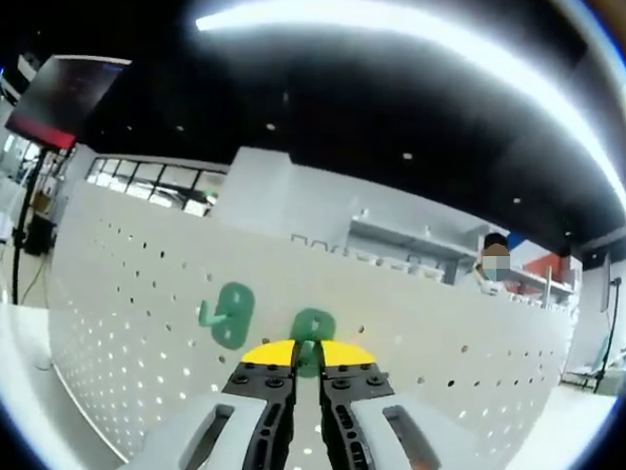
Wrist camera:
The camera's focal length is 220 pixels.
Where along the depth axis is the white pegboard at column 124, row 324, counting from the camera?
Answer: 0.14 m
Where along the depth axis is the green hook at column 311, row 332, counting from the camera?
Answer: 0.12 m
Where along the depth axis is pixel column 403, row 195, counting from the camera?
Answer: 2.71 m
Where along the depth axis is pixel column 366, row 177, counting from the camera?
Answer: 2.86 m
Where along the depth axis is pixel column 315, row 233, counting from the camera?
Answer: 2.67 m
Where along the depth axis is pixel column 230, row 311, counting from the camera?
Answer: 0.13 m
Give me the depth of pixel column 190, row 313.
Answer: 0.13 m
